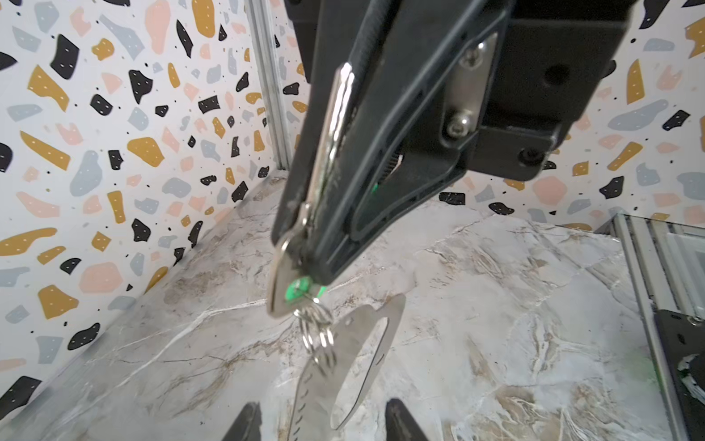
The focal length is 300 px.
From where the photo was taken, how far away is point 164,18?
476 millimetres

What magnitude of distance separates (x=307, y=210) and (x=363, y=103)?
0.088ft

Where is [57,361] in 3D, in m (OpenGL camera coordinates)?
(-0.444, -0.196, -0.387)

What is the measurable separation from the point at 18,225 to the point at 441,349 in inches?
22.41

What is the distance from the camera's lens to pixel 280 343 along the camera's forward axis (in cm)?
41.5

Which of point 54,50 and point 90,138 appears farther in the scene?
point 90,138

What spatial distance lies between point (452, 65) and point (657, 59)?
601mm

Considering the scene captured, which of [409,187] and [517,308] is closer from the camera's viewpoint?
[409,187]

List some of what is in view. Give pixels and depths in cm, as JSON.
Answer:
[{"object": "green key", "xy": [296, 290], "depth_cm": 6.7}]

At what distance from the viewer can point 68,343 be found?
1.305 ft

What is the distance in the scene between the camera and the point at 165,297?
476mm

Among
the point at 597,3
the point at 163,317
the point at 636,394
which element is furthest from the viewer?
the point at 163,317

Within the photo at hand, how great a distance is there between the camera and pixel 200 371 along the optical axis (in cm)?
38.2

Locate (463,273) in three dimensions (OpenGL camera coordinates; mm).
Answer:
(181, -86, -515)

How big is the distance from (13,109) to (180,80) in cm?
24.1

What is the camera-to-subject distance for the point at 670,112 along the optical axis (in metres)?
0.516

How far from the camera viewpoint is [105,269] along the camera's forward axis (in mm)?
439

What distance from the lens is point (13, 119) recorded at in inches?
12.62
